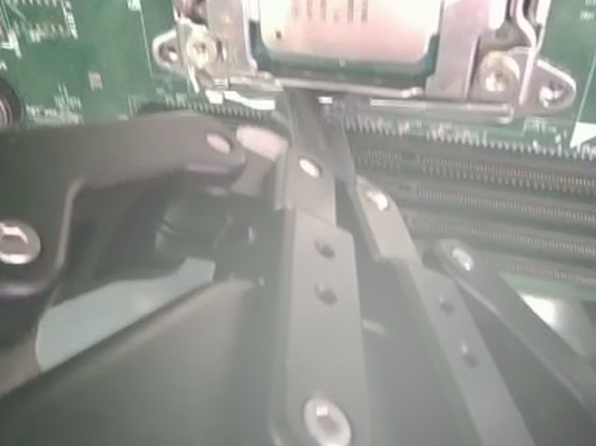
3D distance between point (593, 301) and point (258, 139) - 10.7cm
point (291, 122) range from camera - 13.6cm
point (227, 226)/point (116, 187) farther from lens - point (227, 226)
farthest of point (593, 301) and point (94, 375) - point (593, 301)
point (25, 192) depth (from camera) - 7.7cm
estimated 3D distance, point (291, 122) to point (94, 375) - 8.4cm
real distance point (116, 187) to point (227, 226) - 2.8cm
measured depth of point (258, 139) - 12.5cm
